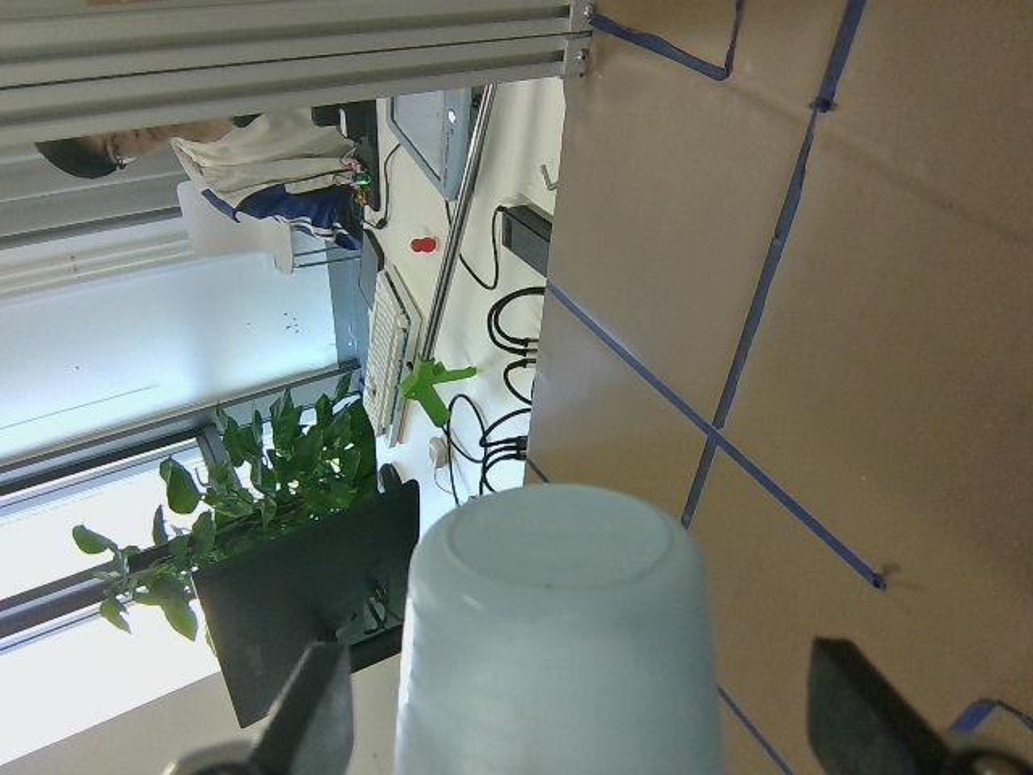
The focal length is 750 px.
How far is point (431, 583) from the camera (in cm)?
14.4
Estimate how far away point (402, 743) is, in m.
0.15
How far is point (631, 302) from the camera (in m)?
0.62
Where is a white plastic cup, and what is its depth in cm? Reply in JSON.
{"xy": [557, 654], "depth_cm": 13.3}
